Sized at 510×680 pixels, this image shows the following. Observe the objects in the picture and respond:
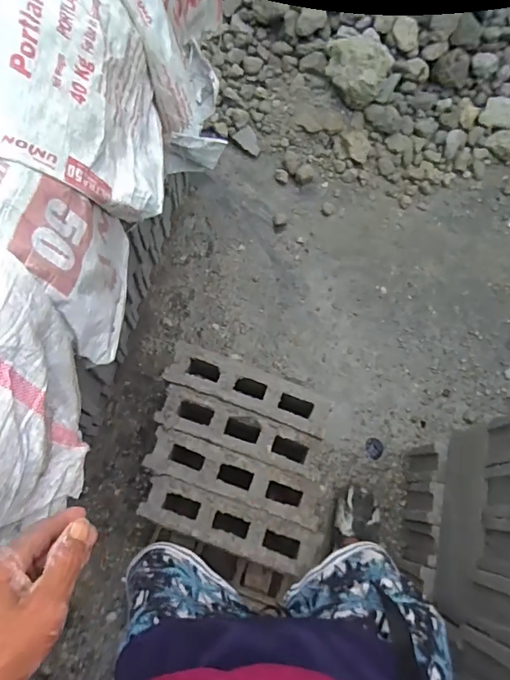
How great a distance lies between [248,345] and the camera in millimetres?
1437

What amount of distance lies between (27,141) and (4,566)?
411 mm

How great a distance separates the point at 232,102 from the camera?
1.680 m

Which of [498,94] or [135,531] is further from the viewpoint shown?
[498,94]

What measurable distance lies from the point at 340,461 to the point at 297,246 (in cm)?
70.1

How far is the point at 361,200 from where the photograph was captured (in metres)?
1.641

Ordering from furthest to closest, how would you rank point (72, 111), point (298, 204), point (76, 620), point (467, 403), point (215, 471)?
1. point (298, 204)
2. point (467, 403)
3. point (76, 620)
4. point (215, 471)
5. point (72, 111)

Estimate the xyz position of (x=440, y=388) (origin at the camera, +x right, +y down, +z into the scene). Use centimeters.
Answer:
(57.3, 15.0, 145.4)

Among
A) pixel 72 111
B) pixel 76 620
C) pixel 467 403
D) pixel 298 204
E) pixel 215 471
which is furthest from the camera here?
pixel 298 204

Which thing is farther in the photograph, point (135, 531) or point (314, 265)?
point (314, 265)

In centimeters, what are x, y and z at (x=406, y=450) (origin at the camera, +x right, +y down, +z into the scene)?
(44.1, 32.2, 137.2)

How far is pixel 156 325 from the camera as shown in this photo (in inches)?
56.85

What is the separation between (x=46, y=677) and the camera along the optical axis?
115.2cm

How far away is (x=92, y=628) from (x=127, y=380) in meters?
0.640

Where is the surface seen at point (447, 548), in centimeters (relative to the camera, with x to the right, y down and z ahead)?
(43.3, 46.8, 106.0)

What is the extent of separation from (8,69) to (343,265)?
3.957ft

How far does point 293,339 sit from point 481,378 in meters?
0.604

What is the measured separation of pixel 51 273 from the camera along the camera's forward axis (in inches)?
20.74

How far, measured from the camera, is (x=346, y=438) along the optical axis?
138.0 centimetres

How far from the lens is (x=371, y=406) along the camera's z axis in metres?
1.418

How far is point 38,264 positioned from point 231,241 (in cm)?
109.0

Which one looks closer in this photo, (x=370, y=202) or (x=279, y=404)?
(x=279, y=404)

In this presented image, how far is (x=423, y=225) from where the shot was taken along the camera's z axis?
1.624 metres
